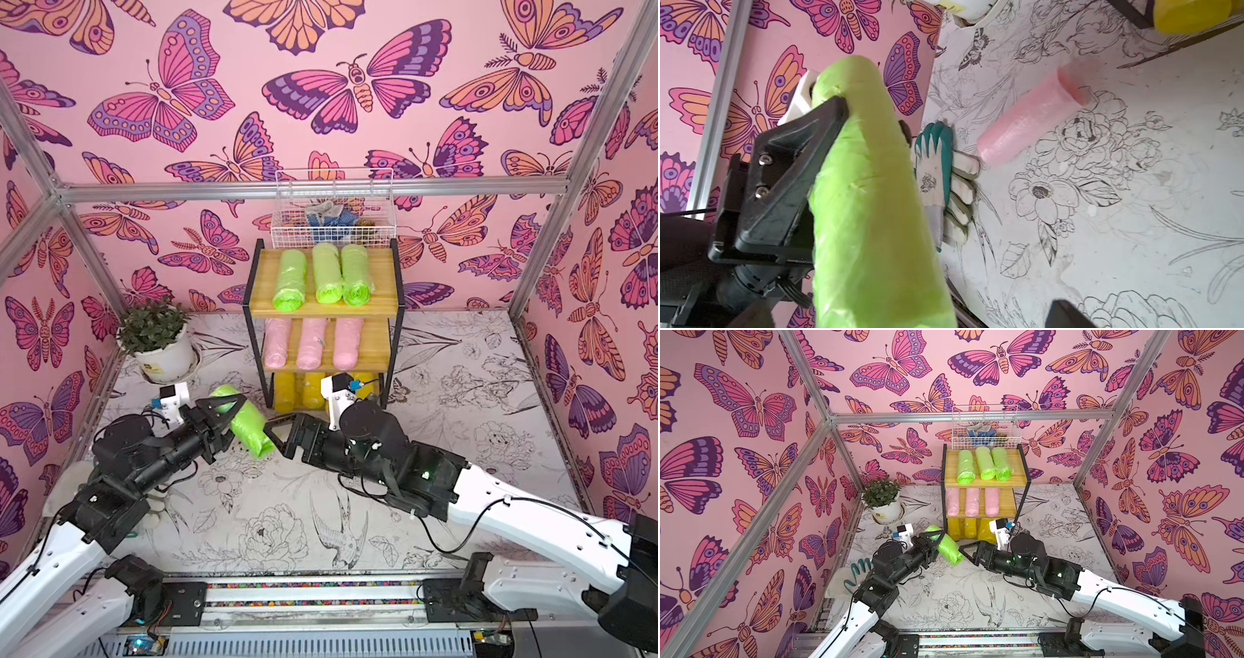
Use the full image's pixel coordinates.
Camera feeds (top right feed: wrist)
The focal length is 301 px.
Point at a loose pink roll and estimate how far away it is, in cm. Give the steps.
Position in the image: (1029, 122)
Edge pixels: (1020, 98), (1044, 132)
Apparent span = √((1044 − 1020)² + (132 − 98)²) = 42 px
Real span ≈ 5.0 cm
Depth = focal length × real span / apparent span = 301 × 5.0 / 42 = 35.8 cm
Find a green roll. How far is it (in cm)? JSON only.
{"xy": [876, 210], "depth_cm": 12.1}
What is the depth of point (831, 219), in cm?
12.8
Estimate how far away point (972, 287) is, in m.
0.45
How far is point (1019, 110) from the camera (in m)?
0.38
